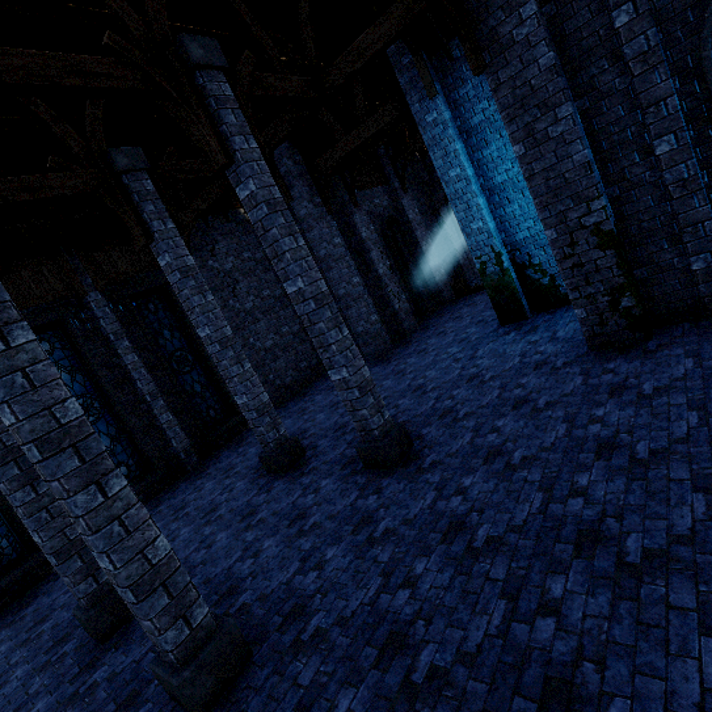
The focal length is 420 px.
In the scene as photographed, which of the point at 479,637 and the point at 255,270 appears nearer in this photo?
the point at 479,637

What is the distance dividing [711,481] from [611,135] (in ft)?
18.0

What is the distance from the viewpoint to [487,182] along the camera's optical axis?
1081cm

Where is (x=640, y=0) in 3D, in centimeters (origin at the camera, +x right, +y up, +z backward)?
(403, 503, -578)

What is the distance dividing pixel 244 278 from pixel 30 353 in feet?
38.9

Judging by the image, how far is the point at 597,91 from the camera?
6.52m

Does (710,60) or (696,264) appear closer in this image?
(710,60)

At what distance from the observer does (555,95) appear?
6.43 m

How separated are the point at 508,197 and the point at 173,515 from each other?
11.3m

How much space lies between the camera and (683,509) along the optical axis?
390cm

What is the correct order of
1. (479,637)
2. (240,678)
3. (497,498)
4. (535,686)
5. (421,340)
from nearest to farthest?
1. (535,686)
2. (479,637)
3. (240,678)
4. (497,498)
5. (421,340)

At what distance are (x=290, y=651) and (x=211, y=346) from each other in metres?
5.92

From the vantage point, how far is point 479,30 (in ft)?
21.7

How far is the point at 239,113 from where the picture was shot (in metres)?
6.35

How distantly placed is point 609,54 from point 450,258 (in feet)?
48.1

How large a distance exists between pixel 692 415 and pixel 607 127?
15.4ft

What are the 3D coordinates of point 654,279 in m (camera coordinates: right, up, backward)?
(5.17, 1.32, -7.18)

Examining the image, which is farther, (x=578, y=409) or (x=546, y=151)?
(x=546, y=151)

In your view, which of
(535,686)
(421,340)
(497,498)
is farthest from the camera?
(421,340)

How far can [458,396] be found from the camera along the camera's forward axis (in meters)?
8.73

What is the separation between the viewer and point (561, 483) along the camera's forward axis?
496 centimetres

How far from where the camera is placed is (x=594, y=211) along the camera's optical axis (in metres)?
6.81

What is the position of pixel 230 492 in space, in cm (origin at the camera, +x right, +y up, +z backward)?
(-286, -309, -963)
